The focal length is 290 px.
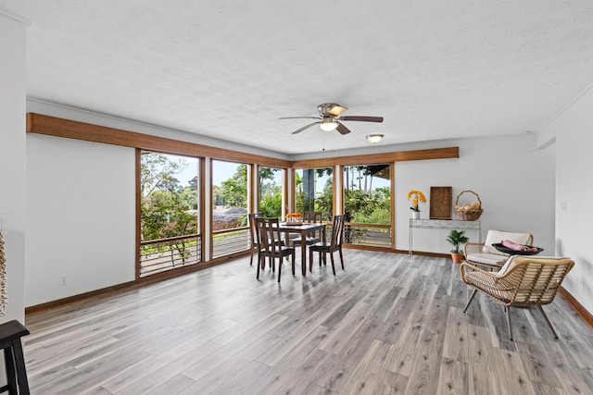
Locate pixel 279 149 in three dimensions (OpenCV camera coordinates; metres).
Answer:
(-0.40, -1.14, 6.89)

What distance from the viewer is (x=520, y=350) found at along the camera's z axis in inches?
97.0

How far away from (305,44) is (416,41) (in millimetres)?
799

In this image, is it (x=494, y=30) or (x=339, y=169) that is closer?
(x=494, y=30)

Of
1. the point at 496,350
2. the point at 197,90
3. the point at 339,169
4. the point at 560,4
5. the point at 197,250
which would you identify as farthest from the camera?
the point at 339,169

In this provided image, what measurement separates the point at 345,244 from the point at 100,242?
16.5 feet

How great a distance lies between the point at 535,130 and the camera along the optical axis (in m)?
5.04

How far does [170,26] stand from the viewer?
75.7 inches

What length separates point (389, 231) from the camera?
21.8ft

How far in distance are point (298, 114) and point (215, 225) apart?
298cm

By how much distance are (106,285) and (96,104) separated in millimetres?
2398

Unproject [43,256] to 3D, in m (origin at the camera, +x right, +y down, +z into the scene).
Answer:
(-2.97, 0.69, 3.41)

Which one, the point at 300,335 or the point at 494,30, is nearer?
the point at 494,30

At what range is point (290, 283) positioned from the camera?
4.37 meters

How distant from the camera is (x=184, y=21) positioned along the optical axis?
1.88 m

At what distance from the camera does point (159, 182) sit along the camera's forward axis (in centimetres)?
477

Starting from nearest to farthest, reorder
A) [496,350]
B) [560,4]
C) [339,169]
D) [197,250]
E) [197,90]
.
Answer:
[560,4] → [496,350] → [197,90] → [197,250] → [339,169]

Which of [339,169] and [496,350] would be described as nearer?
[496,350]

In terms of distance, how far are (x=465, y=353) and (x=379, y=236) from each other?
4416 millimetres

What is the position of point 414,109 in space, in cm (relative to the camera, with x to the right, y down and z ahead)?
(153, -114, 378)

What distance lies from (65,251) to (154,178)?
1.56 meters

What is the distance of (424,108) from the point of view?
3746mm

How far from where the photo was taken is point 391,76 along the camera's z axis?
2.71 metres
